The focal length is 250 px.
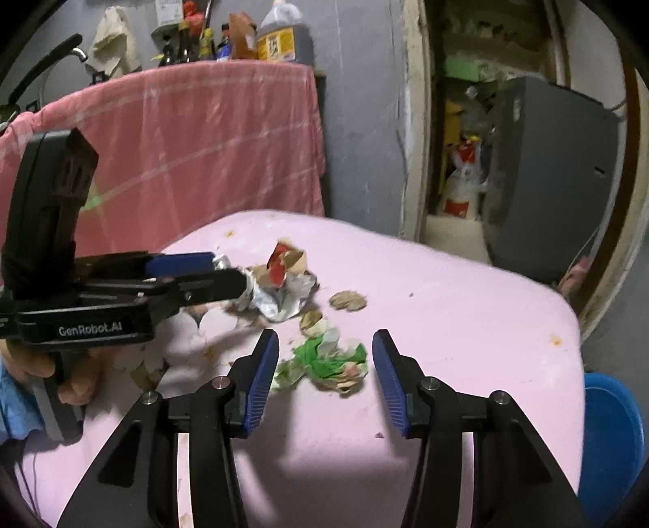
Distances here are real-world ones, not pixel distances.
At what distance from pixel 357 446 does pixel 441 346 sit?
3.30 inches

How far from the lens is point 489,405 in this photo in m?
0.061

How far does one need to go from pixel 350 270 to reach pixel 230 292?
115mm

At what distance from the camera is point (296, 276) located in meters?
0.174

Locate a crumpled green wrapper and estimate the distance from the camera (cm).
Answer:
[328,359], 12.3 cm

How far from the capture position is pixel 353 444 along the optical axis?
10.2 centimetres

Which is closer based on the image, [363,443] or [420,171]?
[363,443]

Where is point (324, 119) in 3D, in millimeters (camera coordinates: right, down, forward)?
(7, -396, 569)

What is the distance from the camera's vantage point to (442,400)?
66 millimetres

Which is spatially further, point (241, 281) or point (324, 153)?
point (324, 153)

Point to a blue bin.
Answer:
[609,438]

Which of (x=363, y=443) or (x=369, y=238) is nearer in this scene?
(x=363, y=443)

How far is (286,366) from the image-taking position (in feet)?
0.446

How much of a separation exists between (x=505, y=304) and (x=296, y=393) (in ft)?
0.571

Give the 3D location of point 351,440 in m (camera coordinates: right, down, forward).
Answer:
(0.015, 0.085, 0.104)

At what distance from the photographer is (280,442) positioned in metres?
0.102

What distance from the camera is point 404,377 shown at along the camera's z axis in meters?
0.082

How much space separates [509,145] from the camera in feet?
2.350

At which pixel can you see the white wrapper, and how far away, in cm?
(279,301), 18.4 cm
